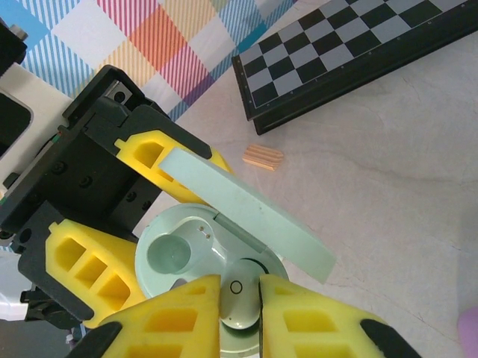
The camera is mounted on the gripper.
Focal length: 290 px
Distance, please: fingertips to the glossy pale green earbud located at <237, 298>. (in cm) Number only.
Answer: 0.3
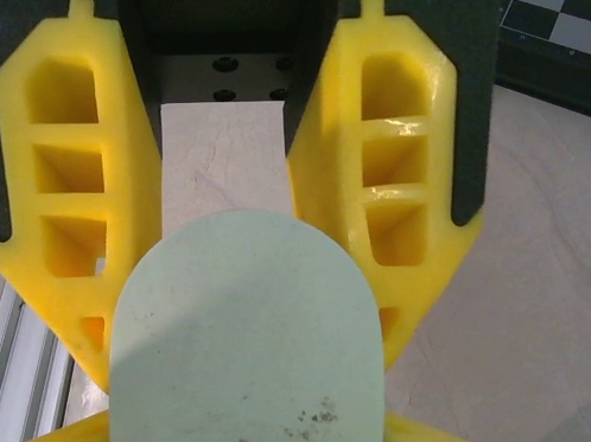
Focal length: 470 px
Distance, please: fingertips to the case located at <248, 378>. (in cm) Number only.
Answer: 3.4
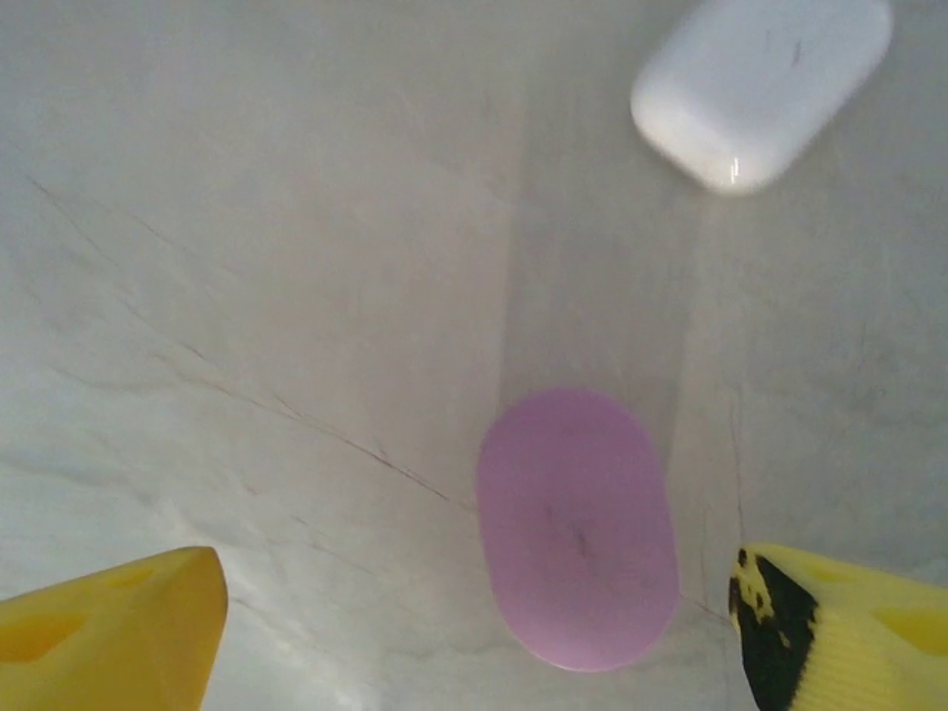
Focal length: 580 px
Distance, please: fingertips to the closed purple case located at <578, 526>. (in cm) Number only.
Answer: 3.6
